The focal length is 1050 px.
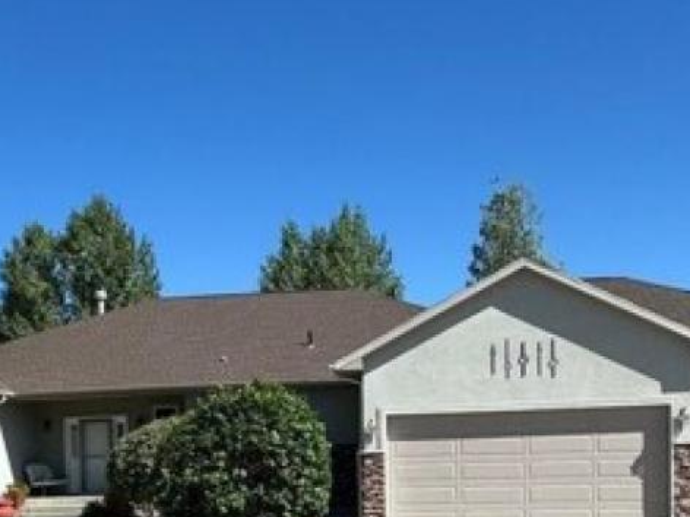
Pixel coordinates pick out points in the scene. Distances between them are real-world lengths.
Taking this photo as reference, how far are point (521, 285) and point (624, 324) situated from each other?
1.92 m

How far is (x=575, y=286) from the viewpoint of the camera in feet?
61.9

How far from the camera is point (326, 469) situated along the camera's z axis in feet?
41.9

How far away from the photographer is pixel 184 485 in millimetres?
12059

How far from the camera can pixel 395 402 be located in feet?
62.8

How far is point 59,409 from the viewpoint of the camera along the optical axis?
25.1m

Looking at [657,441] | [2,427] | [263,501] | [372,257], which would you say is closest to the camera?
[263,501]

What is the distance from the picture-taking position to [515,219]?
47.3 metres

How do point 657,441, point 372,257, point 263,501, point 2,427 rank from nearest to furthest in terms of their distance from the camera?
point 263,501 → point 657,441 → point 2,427 → point 372,257

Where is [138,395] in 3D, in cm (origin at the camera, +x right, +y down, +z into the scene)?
(-472, 311, 2375)

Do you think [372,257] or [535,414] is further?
[372,257]

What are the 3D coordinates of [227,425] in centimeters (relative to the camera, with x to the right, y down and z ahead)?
(-138, 195, 1223)

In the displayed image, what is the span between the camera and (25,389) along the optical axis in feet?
77.9

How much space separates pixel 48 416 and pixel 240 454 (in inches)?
568

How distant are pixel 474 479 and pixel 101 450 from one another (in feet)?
33.1

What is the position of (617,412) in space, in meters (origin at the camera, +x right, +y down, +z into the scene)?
(4.79, 2.71, 18.74)

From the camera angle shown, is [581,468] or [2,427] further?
[2,427]

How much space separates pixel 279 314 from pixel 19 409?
270 inches

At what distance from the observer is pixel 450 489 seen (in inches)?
748

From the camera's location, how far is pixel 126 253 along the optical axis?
5276 centimetres

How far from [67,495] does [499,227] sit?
90.9ft

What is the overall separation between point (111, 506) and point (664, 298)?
11897mm

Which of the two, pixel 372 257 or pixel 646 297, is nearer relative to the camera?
pixel 646 297
